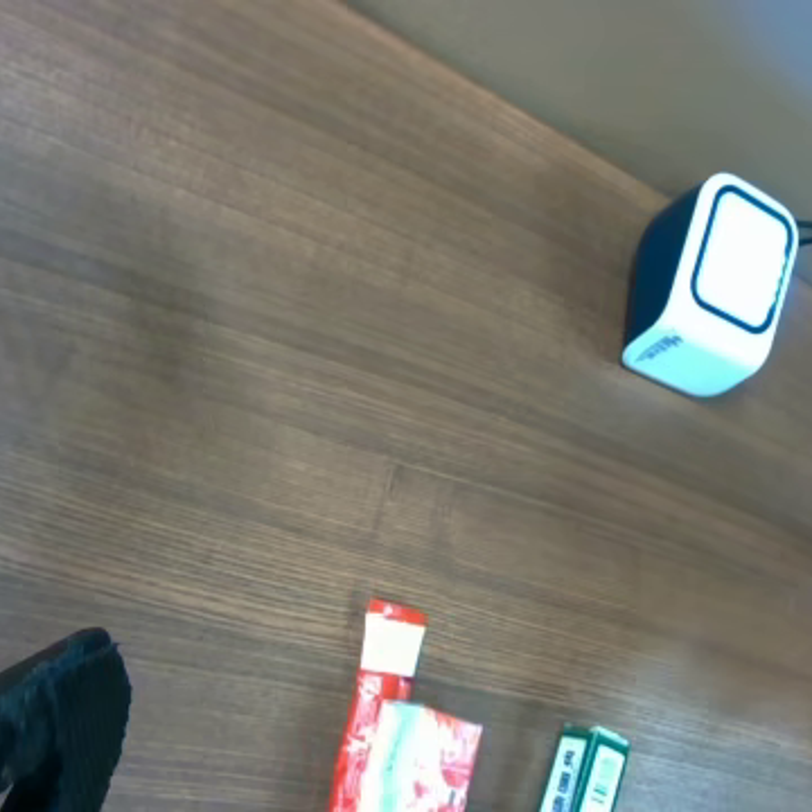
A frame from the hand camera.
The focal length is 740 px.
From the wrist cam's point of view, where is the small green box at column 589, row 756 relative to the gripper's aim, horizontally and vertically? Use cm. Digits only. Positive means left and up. -4.9, -24.9
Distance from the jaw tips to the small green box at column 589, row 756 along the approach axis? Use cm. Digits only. 18.3
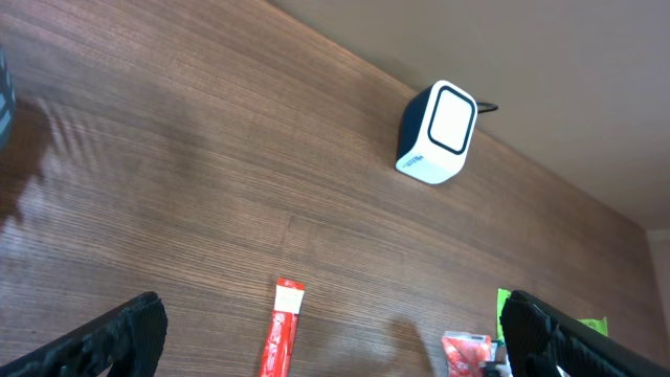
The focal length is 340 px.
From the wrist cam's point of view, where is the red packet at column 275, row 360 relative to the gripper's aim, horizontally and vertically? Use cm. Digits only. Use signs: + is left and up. 6.0, -23.2
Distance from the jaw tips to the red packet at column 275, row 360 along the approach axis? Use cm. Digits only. 15.8
